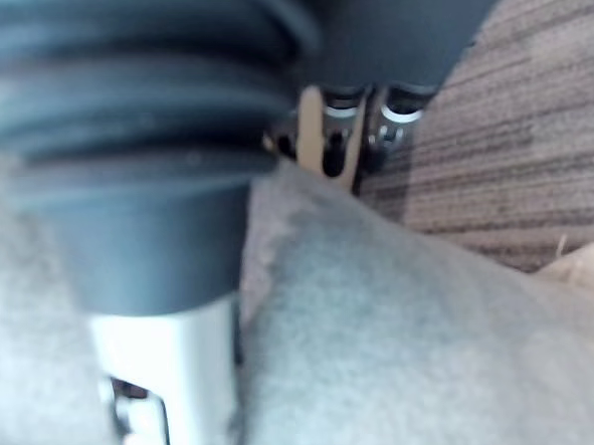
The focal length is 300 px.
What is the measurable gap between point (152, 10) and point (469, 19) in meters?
0.068

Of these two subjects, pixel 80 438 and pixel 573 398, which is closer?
pixel 80 438

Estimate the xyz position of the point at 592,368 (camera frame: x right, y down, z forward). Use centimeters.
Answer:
(12.2, 6.0, 12.3)

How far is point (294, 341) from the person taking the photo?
76 millimetres

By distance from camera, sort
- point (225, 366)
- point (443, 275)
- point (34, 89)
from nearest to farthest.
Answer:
point (34, 89), point (225, 366), point (443, 275)

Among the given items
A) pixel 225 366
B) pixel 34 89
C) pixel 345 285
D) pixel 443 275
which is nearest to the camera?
pixel 34 89

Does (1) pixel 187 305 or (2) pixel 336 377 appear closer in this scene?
(1) pixel 187 305

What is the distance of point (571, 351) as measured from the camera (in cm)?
12.1

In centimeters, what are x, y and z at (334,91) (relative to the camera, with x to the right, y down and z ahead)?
(1.5, -5.3, 12.6)

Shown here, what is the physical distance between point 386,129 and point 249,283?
0.108m

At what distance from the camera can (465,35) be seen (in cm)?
7.7

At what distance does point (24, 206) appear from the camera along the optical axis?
1.73 inches

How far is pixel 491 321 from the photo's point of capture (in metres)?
0.107

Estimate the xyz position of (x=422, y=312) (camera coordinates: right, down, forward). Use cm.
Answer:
(3.9, 2.8, 9.3)

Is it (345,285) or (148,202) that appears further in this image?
(345,285)

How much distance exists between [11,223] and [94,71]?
0.046 meters

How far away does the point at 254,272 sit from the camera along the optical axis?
0.082m

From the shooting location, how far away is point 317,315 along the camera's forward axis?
0.082 meters

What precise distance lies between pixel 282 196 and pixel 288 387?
57 mm

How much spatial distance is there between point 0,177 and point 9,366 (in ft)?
0.133

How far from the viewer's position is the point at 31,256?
6.2 cm

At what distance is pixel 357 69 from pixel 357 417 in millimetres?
88

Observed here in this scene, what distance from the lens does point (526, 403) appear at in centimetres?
9.3
